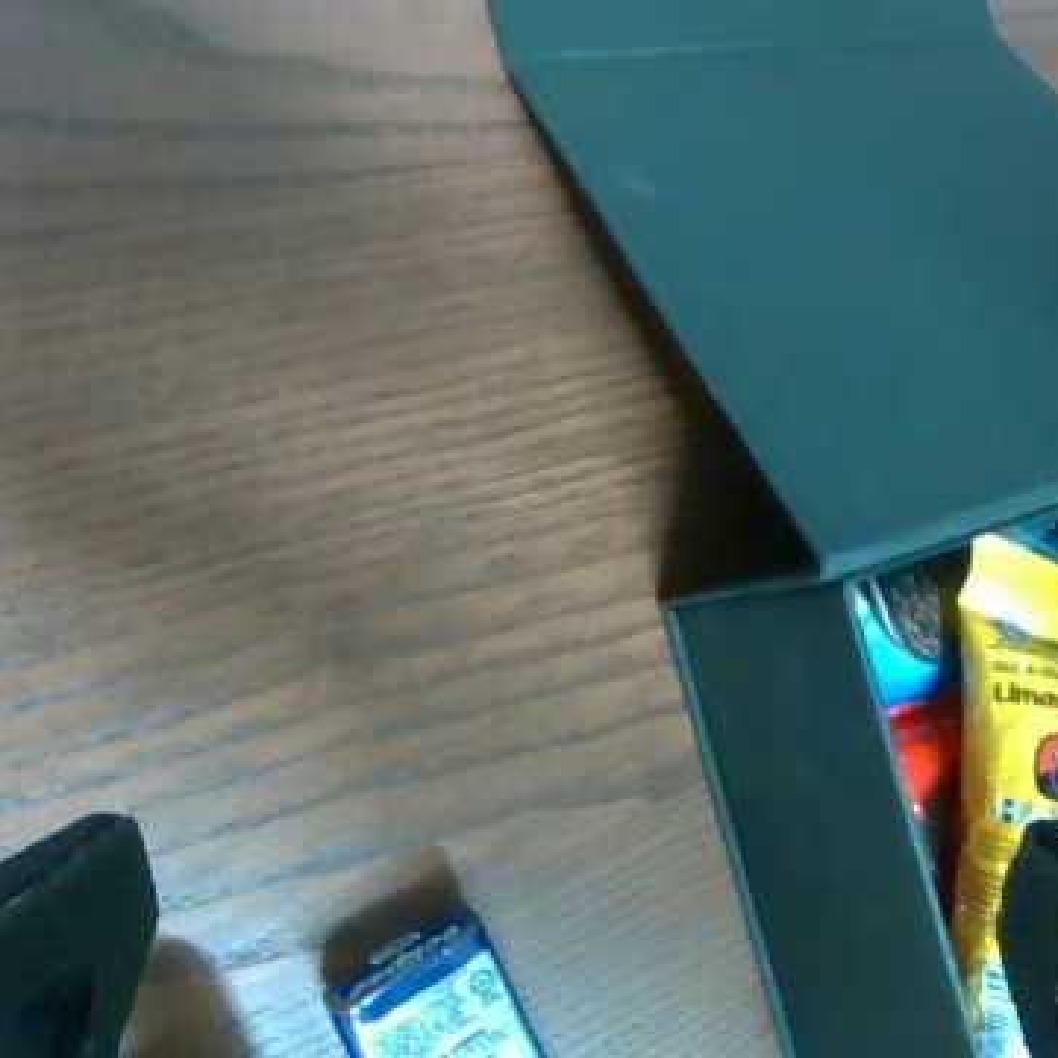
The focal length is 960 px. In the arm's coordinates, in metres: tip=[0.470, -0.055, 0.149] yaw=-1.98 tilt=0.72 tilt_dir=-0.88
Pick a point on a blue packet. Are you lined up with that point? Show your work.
Blue packet: at (427, 1009)
Spot straight below the gripper: (334, 761)
Offset right in the image ≈ 0.021 m
Offset up in the image ≈ -0.055 m
Image right, in the arm's axes = (cos(yaw), sin(yaw)) = (cos(-1.98), sin(-1.98)) = (-0.398, -0.917)
Image up, in the arm's axes = (-sin(yaw), cos(yaw)) = (0.917, -0.398)
Move = offset right × image right + offset up × image up = 0.021 × (-0.398, -0.917) + (-0.055) × (0.917, -0.398) = (-0.059, 0.003) m
Target = tip + move = (0.470, -0.055) + (-0.059, 0.003) = (0.411, -0.052) m
Distance to move = √((-0.059)² + 0.003²) = 0.059 m
Lined up (within 0.02 m)? 0.059 ≥ 0.02, so no
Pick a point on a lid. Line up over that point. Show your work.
Lid: at (977, 339)
Spot straight below the gripper: (334, 761)
Offset right in the image ≈ 0.155 m
Offset up in the image ≈ 0.112 m
Image right, in the arm's axes = (cos(yaw), sin(yaw)) = (cos(-1.98), sin(-1.98)) = (-0.398, -0.917)
Image up, in the arm's axes = (-sin(yaw), cos(yaw)) = (0.917, -0.398)
Move = offset right × image right + offset up × image up = 0.155 × (-0.398, -0.917) + 0.112 × (0.917, -0.398) = (0.041, -0.187) m
Target = tip + move = (0.470, -0.055) + (0.041, -0.187) = (0.511, -0.242) m
Distance to move = √(0.041² + (-0.187)²) = 0.191 m
Lined up before the move (within 0.02 m)? 0.191 ≥ 0.02, so no
